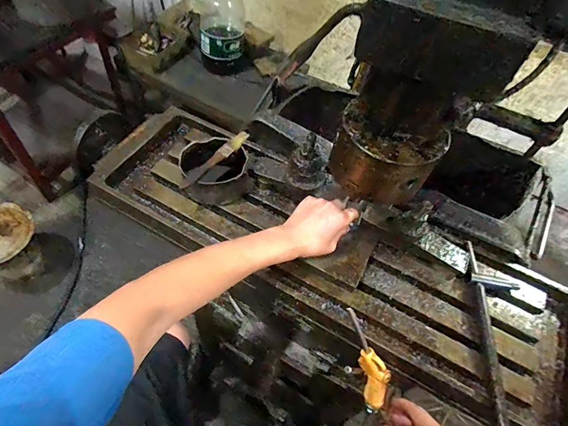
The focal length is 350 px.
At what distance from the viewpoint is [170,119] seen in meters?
0.68

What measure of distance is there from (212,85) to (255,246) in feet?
4.14

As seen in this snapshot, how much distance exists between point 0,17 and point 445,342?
1679mm

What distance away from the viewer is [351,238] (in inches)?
22.00

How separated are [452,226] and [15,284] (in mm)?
1479

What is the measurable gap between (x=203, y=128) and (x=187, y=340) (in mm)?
435

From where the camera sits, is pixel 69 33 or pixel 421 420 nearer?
pixel 421 420

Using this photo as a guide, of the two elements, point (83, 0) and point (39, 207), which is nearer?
point (83, 0)

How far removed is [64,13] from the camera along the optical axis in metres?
1.23

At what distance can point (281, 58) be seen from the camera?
5.069 feet

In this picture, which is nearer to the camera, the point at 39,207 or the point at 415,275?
the point at 415,275

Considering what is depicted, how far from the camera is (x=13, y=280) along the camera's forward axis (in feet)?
3.98

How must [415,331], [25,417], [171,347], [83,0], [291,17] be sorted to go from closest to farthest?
[25,417]
[415,331]
[171,347]
[83,0]
[291,17]

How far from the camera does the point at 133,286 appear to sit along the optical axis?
0.33 m

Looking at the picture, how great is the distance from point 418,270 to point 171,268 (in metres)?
0.39

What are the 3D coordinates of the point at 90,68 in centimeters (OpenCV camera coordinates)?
(-129.9, -96.4, 227.7)

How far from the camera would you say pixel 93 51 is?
2.20 metres

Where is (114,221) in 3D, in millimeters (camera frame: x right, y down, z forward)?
(-779, 40, 1524)

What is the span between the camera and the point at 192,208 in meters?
0.57

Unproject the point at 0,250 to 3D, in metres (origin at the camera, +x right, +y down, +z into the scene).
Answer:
(-0.971, 0.128, 1.094)

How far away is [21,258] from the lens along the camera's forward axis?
1211 mm

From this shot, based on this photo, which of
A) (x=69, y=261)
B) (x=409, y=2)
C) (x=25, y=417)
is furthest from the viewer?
(x=69, y=261)

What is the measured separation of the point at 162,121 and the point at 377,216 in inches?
17.24
